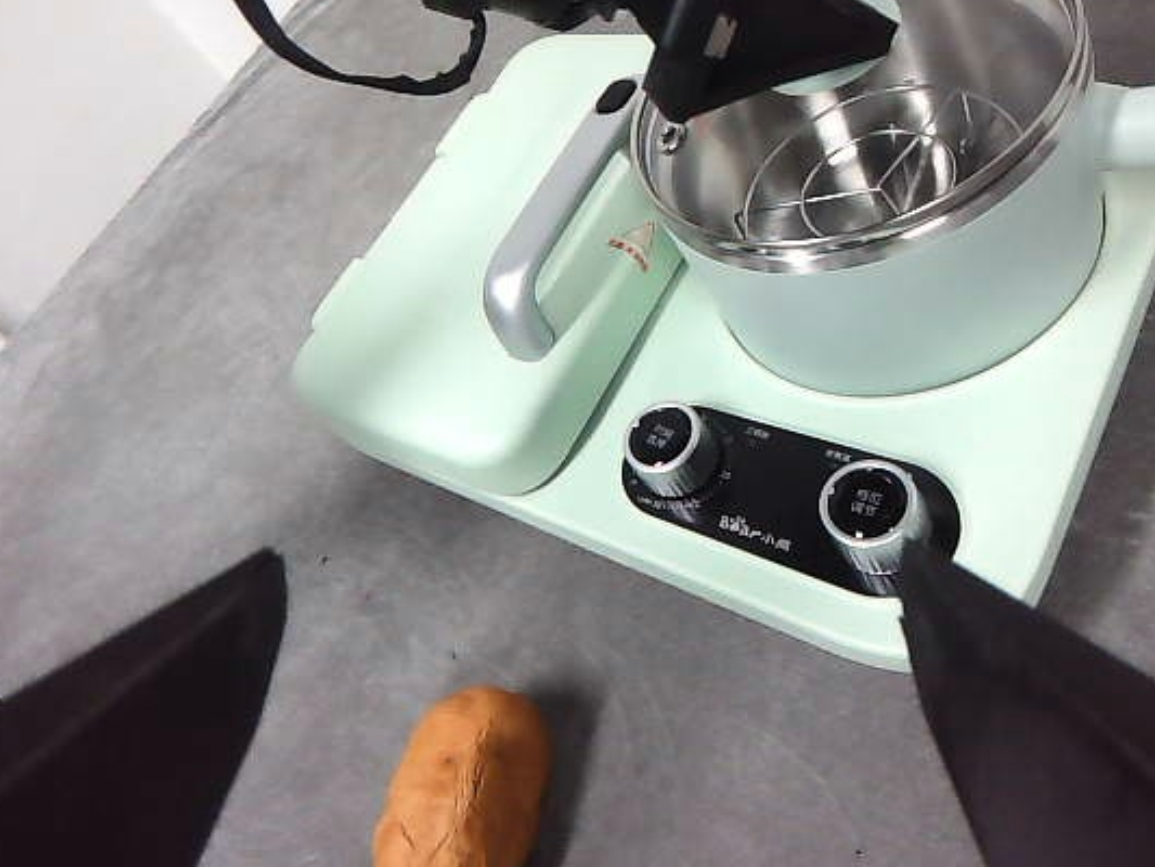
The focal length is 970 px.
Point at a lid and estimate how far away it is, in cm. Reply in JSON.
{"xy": [822, 178], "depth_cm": 39.3}
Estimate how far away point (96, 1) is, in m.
1.455
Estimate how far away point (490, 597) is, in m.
0.464
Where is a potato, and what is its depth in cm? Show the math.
Pixel: (475, 764)
Endpoints: (393, 777), (547, 777)
Size in the image = 547 - 393 = 154 px
Physical size ≈ 5.9 cm
Depth = focal length × physical size / size in the image = 970 × 5.9 / 154 = 37.2 cm
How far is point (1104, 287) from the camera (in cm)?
35.4
